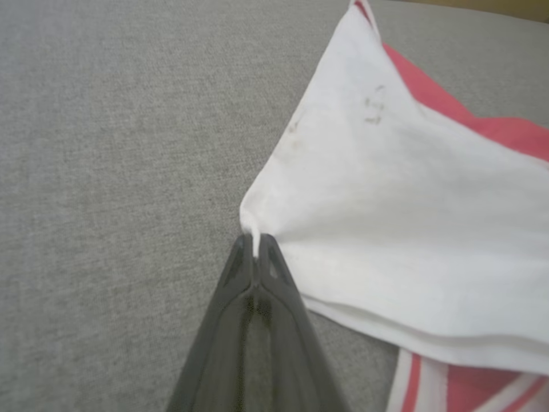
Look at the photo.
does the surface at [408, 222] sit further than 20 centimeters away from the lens No.
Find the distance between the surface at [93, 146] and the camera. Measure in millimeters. Around 104 millimeters.
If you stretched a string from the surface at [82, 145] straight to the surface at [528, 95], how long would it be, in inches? Around 11.0 inches.
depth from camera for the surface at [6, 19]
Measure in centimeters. Around 13.5 centimeters.
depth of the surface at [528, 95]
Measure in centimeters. Around 20.5 centimeters.
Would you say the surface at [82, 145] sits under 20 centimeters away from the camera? Yes.
